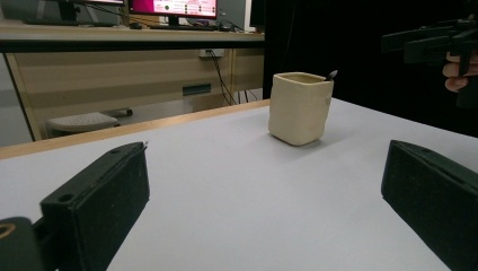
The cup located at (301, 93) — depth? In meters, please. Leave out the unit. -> 0.370
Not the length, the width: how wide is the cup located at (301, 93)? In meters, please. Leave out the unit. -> 0.095
